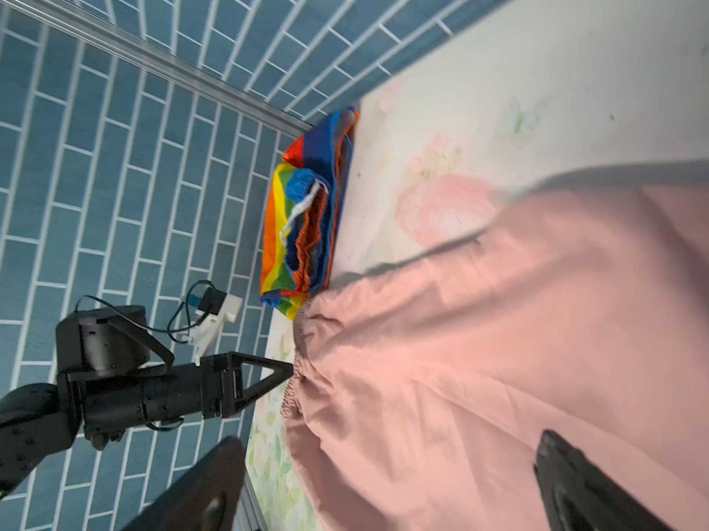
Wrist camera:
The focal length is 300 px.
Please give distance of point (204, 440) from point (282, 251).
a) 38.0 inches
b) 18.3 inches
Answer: b
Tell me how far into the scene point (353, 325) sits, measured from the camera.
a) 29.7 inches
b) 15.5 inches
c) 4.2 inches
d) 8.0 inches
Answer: b
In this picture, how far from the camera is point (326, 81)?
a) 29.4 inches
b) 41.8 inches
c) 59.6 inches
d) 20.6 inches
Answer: d
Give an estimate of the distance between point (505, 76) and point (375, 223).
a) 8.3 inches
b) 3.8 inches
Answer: a
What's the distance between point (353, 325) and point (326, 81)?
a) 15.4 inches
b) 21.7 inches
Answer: a
